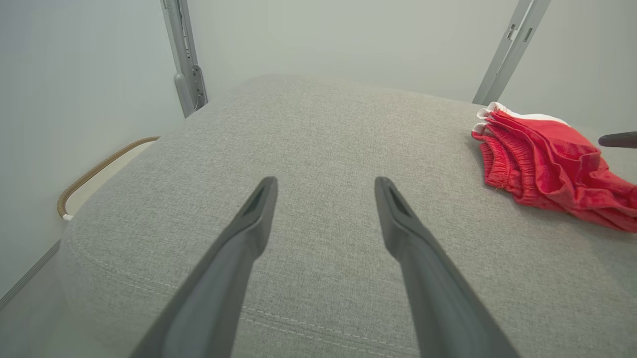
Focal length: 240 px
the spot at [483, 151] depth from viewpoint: 0.291 m
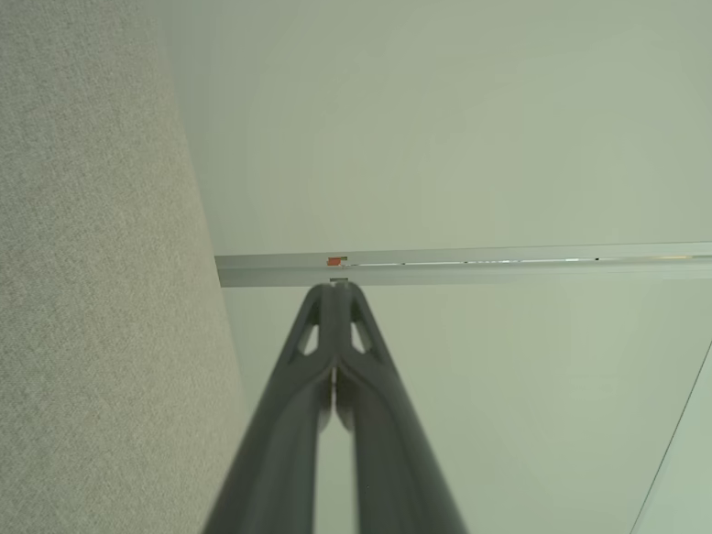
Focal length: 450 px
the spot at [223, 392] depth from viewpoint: 0.476 m
